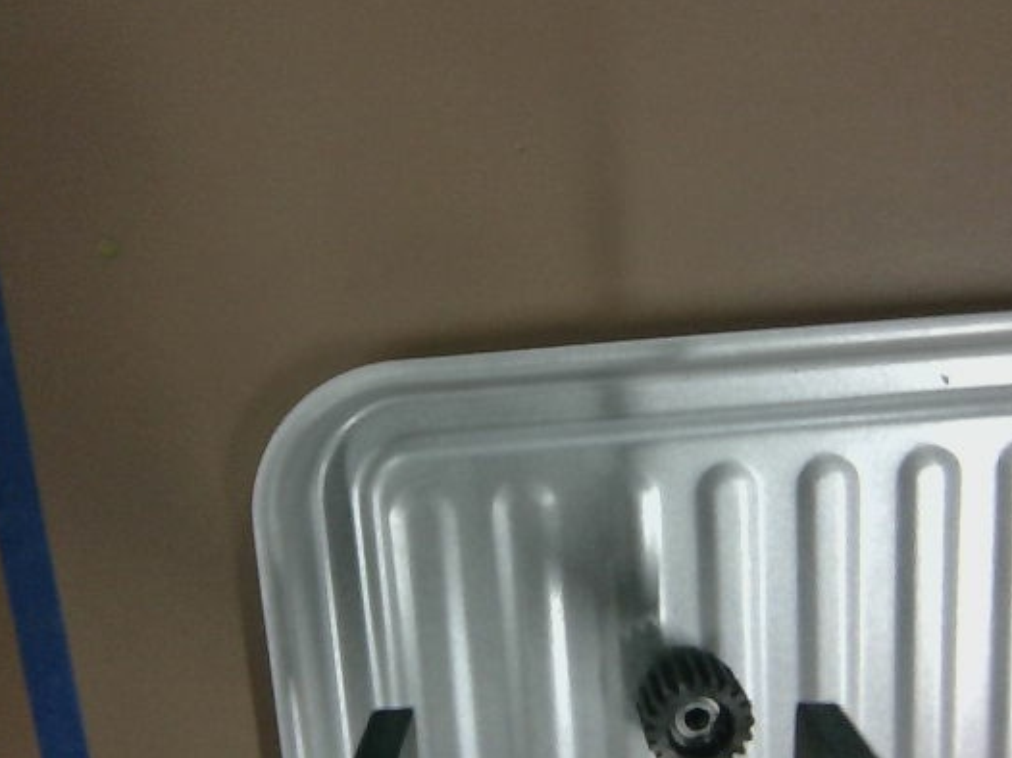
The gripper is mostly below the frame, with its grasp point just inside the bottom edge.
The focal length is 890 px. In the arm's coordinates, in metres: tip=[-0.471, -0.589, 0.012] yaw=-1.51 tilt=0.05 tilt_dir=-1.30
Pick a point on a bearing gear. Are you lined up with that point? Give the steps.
Bearing gear: at (691, 716)
Where the gripper would land: (589, 696)
Error right in the image: about 0.020 m
Error up in the image: about -0.002 m
Image right, in the arm's axes = (cos(yaw), sin(yaw)) = (cos(-1.51), sin(-1.51)) = (0.061, -0.998)
Image up, in the arm's axes = (-sin(yaw), cos(yaw)) = (0.998, 0.061)
Move = error right * image right + error up * image up = 0.020 * (0.061, -0.998) + (-0.002) * (0.998, 0.061) = (-0.001, -0.020) m
New position = tip + move = (-0.471, -0.589) + (-0.001, -0.020) = (-0.472, -0.609) m
Length of the move = sqrt((-0.001)^2 + (-0.020)^2) = 0.02002 m
Lined up (within 0.02 m)? 0.02002 >= 0.02, so no
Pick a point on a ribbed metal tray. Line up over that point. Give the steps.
Ribbed metal tray: at (497, 522)
Where the gripper would land: (589, 696)
Error right in the image: about -0.018 m
Error up in the image: about 0.037 m
Image right, in the arm's axes = (cos(yaw), sin(yaw)) = (cos(-1.51), sin(-1.51)) = (0.061, -0.998)
Image up, in the arm's axes = (-sin(yaw), cos(yaw)) = (0.998, 0.061)
Move = error right * image right + error up * image up = -0.018 * (0.061, -0.998) + 0.037 * (0.998, 0.061) = (0.036, 0.020) m
New position = tip + move = (-0.471, -0.589) + (0.036, 0.020) = (-0.435, -0.569) m
Length of the move = sqrt(0.036^2 + 0.020^2) = 0.041 m
Lined up to begin with (within 0.02 m)? 0.041 >= 0.02, so no
